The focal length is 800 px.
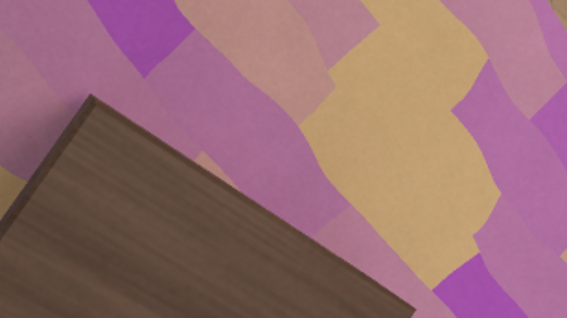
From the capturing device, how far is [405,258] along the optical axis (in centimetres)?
21.3

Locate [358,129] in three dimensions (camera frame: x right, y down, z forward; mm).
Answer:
(19, -8, 206)

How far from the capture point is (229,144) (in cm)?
19.9

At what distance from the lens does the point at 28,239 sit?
15.6 cm

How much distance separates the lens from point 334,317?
0.17 meters

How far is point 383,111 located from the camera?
8.17 inches

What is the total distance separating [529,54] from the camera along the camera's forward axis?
216 millimetres

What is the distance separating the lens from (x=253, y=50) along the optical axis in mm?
198

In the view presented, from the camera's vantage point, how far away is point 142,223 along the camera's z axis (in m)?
0.16

